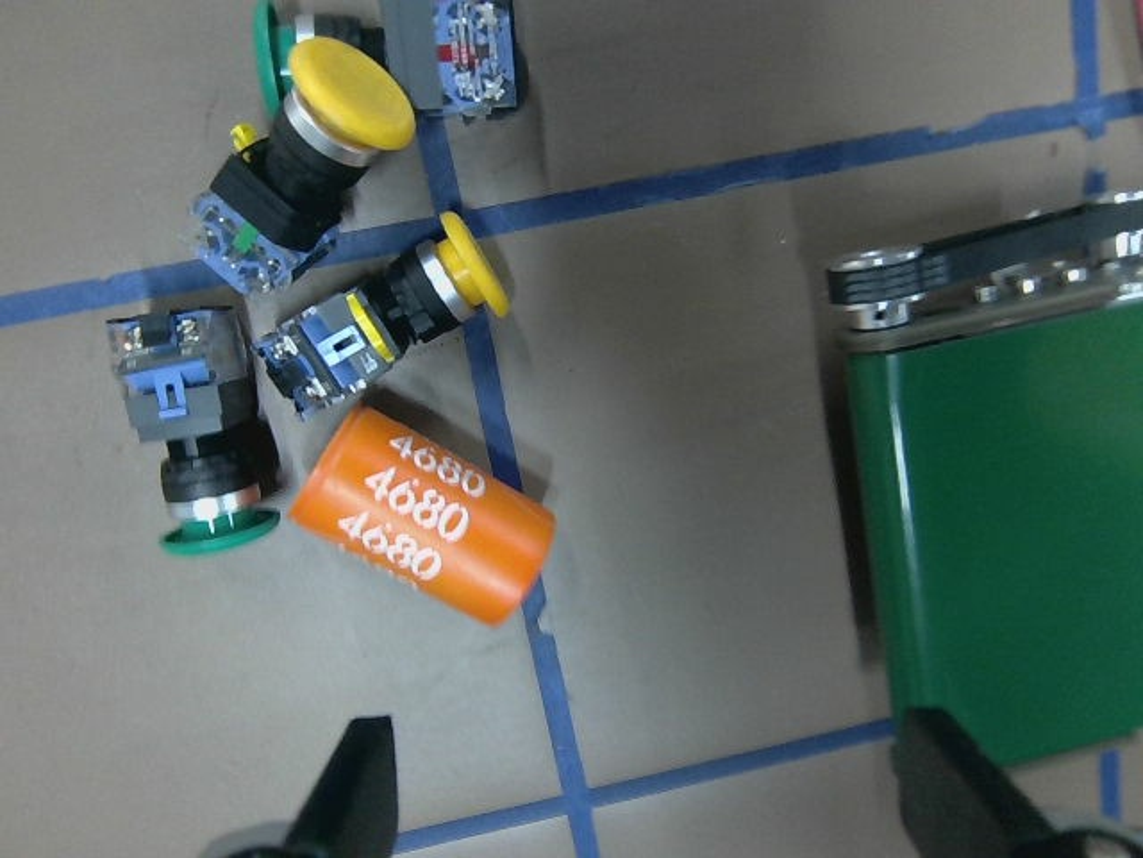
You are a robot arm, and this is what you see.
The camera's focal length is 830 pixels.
Lengthwise, the orange cylinder comes in at around 0.079 m.
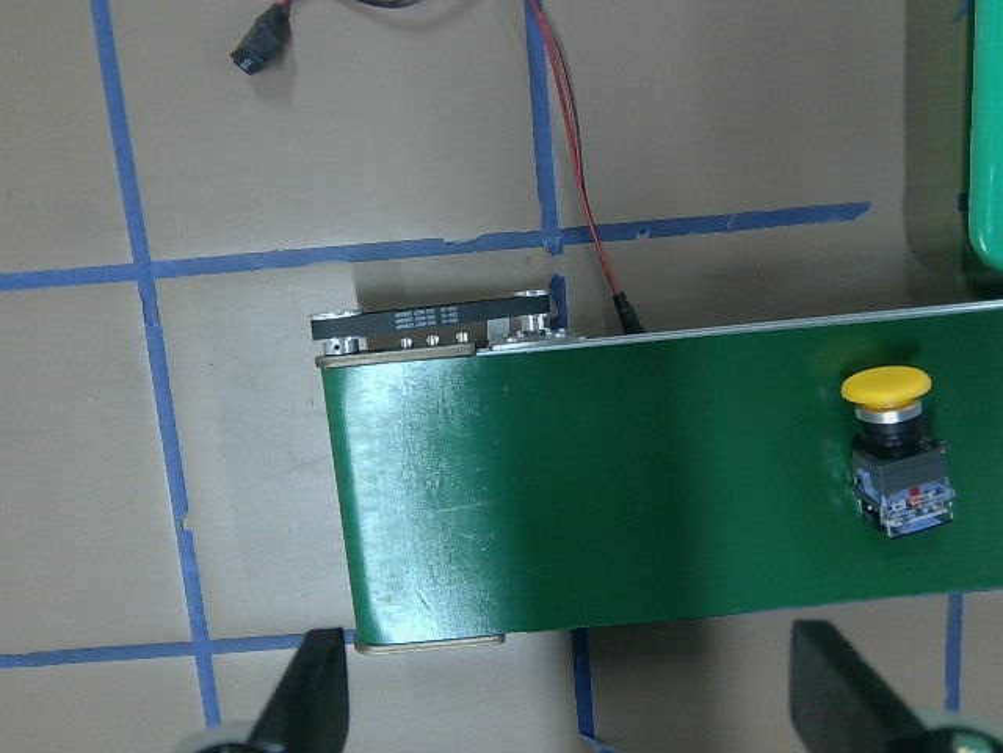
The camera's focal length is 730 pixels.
Lengthwise, the yellow button comes in at around 0.042 m.
